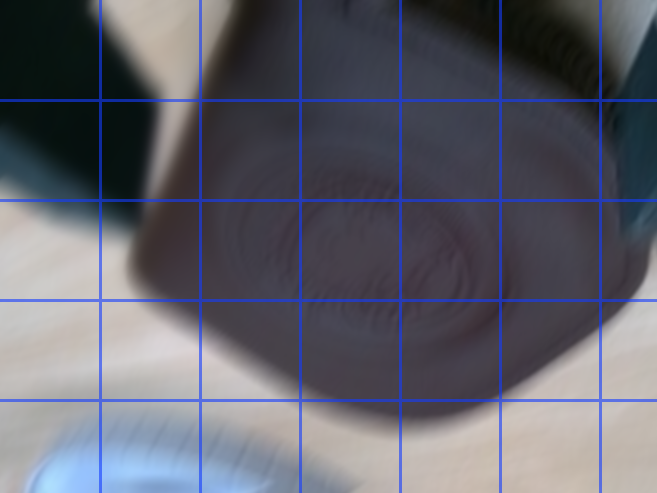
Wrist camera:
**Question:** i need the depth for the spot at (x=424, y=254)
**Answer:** 128 mm.

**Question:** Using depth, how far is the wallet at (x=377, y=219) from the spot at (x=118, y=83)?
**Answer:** 49 mm.

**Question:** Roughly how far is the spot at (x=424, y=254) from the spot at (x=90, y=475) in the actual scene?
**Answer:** 202 mm.

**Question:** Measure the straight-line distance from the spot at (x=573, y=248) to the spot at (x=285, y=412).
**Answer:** 141 mm.

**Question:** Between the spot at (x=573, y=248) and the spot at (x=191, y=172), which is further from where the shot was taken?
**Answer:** The spot at (x=191, y=172).

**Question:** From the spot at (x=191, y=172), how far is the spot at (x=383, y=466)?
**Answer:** 140 mm.

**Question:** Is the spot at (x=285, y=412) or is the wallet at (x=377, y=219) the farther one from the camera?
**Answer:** The spot at (x=285, y=412).

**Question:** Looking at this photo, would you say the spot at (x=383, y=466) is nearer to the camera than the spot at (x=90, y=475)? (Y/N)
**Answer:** Y.

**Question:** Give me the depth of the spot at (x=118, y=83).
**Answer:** 99 mm.

